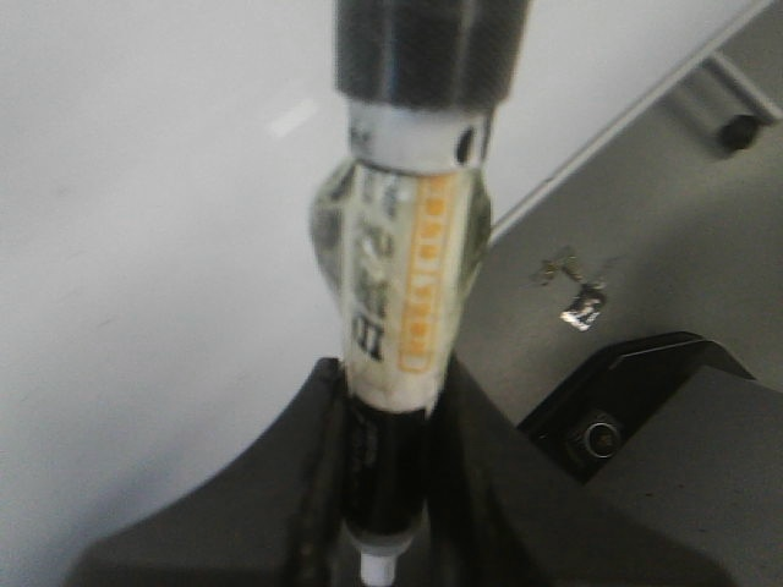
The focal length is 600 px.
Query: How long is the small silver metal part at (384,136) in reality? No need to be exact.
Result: 18mm
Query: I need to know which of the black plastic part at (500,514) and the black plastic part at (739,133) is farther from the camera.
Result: the black plastic part at (739,133)
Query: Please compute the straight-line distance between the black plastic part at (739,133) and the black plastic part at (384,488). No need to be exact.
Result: 1331mm
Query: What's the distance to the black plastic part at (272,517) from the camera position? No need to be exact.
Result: 66mm
